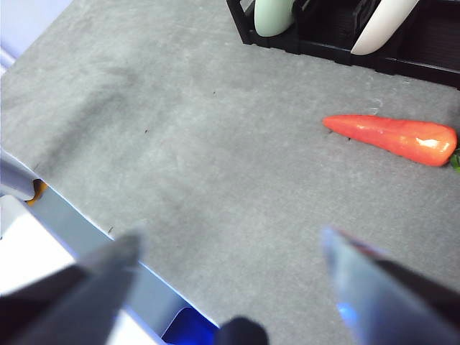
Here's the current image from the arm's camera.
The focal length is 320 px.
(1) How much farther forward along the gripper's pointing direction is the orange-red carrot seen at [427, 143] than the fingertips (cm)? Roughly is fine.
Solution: 19 cm
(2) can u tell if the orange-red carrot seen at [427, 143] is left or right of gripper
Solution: right
